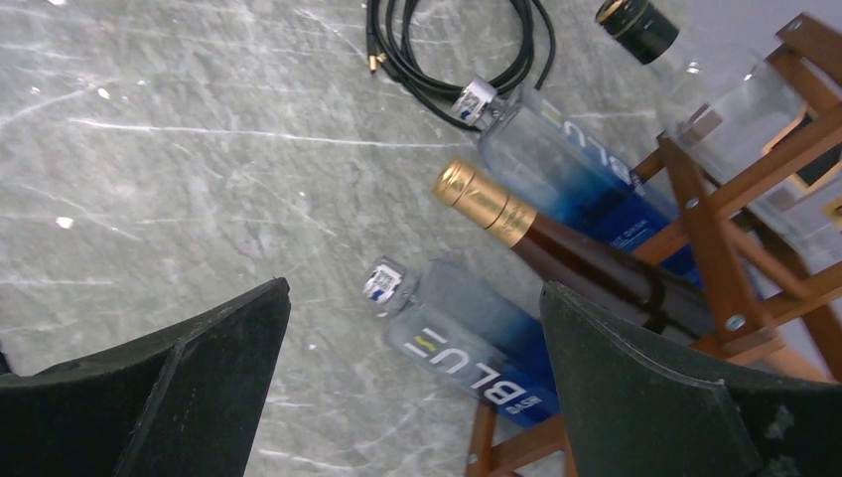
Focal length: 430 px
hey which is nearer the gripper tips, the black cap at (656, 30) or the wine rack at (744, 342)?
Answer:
It would be the wine rack.
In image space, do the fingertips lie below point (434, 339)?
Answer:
No.
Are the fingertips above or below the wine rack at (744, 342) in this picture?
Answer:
In the picture, the fingertips are above the wine rack at (744, 342).
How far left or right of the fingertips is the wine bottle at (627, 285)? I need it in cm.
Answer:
For the wine bottle at (627, 285): 13.1 centimetres to the right.
